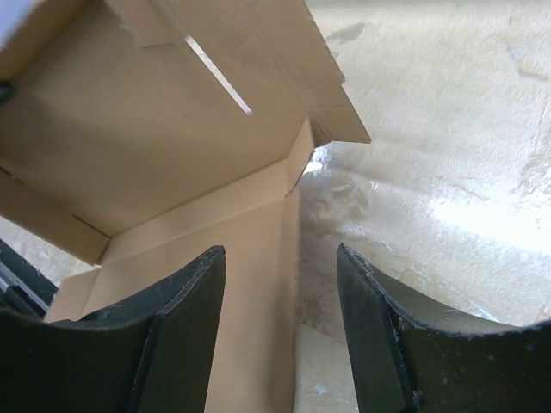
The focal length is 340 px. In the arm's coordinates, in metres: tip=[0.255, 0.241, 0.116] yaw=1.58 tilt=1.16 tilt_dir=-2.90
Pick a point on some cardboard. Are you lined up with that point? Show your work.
Cardboard: at (164, 124)
Going straight down, the gripper lands at: (349, 265)
Error right in the picture ≈ -0.079 m
Error up in the picture ≈ 0.081 m
Picture right, in the arm's axes = (cos(yaw), sin(yaw)) = (cos(1.58), sin(1.58)) = (-0.009, 1.000)
Picture up, in the arm's axes = (-sin(yaw), cos(yaw)) = (-1.000, -0.009)
Move = error right * picture right + error up * picture up = -0.079 * (-0.009, 1.000) + 0.081 * (-1.000, -0.009) = (-0.080, -0.080) m
Target = tip + move = (0.255, 0.241) + (-0.080, -0.080) = (0.175, 0.161) m
Distance to move = sqrt((-0.080)^2 + (-0.080)^2) = 0.113 m
Lined up (within 0.02 m)? 0.113 >= 0.02, so no
